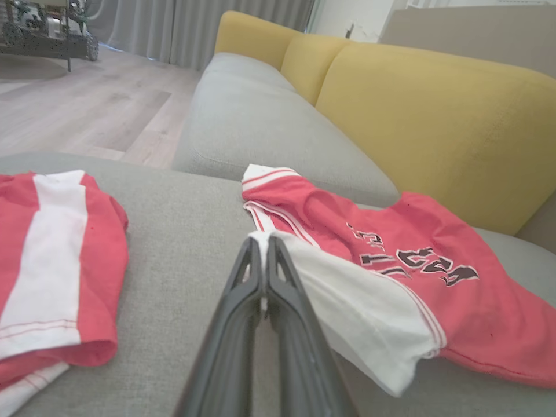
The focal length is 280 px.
Please report the distance between the lens and the wooden floor seen at (36,104). Reply in plain English.
About 1.316 metres from the camera.
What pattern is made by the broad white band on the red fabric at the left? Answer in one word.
Stripe
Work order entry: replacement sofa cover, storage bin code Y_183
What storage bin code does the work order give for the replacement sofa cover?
The storage bin code is Y_183.
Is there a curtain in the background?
Yes, a grey curtain hangs in the background.
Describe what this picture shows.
A gripper holds the white part of a red and white garment over a grey sofa with yellow back cushions, with another red and white garment lying at the left.
distance from camera to point (315,199)? Reply in plain English.
About 0.351 metres from the camera.
Find the depth of point (267,156). Reply in plain English.
Its depth is about 0.624 metres.
